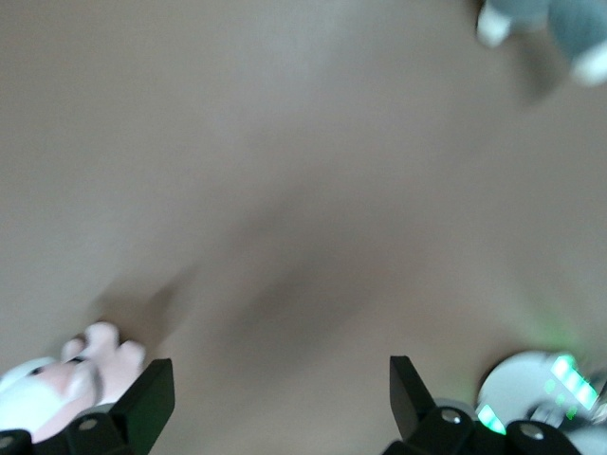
- Left or right: which way must the jaws travel to line up with the toy located at [47, 391]?
= left
- Tell me whether the jaws would still fall short of the toy located at [47, 391] once pushed 10 cm along their axis. Write 1 for yes and 0 for no.
= 1
- Is the toy located at [47, 391] higher or lower than the gripper's aim point in the wrist camera, and by what distance? [cm] Use signs: + is down.
= 16.4
